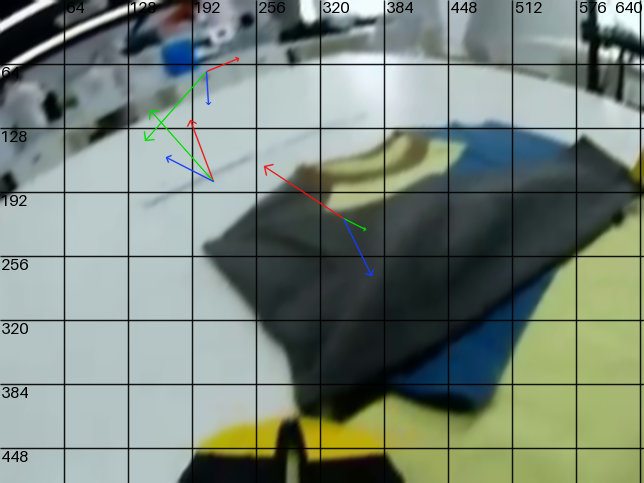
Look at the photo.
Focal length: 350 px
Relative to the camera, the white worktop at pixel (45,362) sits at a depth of 16 cm.
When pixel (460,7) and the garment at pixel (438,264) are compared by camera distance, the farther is pixel (460,7).
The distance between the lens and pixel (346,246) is 20 cm.
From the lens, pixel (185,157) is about 42 cm away.
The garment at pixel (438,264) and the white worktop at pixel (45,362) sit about 25 cm from each other.
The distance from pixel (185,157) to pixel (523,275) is 40 cm.
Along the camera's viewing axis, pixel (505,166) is 26 cm out.
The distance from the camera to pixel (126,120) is 388 cm.
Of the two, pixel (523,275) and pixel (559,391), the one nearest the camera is pixel (559,391).
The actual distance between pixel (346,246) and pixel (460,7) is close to 431 cm.
